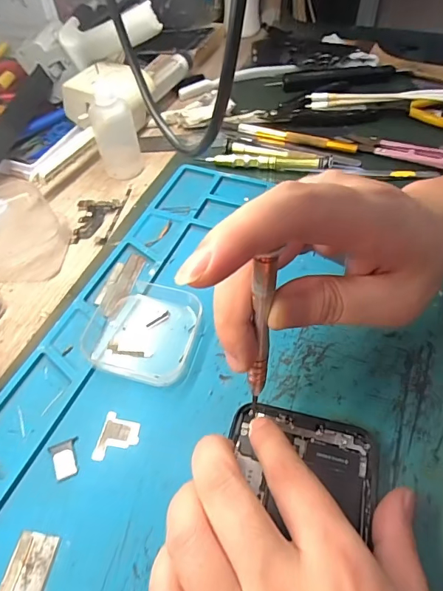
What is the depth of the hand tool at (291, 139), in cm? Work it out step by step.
Edges: (224, 126), (357, 150)
True span across the view ≈ 12.9 cm
Apparent span = √((357 − 224)² + (150 − 126)²) = 135 px
Focal length ≈ 420 px
Distance = focal length × true span ÷ apparent span = 420 × 12.9 ÷ 135 = 40.1 cm
